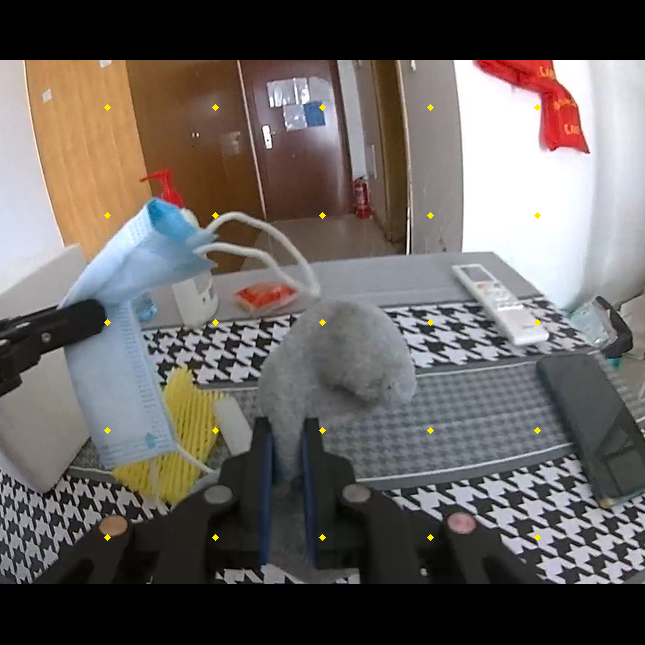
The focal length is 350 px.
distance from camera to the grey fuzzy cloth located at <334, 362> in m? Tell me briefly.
It's about 0.15 m away.
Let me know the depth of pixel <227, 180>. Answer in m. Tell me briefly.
Looks like 2.40 m.
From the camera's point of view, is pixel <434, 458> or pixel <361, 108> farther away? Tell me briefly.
Probably pixel <361, 108>.
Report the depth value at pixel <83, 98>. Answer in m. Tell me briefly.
It's 0.99 m away.
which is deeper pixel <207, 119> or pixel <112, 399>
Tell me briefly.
That's pixel <207, 119>.
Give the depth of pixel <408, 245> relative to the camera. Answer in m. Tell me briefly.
Pixel <408, 245> sits about 2.15 m away.
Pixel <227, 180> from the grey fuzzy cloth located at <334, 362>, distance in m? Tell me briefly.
Around 2.61 m.
